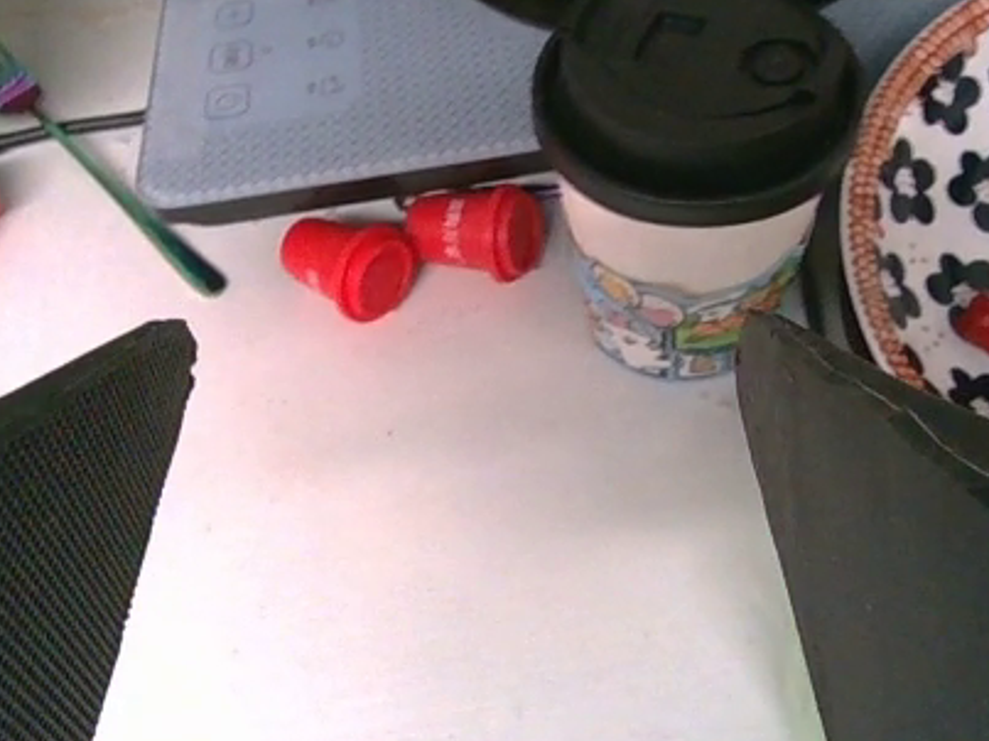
With the camera held level facing north, which way from centre lies the paper cup, east or west?
east
If horizontal pixel positions are counted from the image's right edge, is the paper cup's value smaller or larger than the gripper's?
smaller
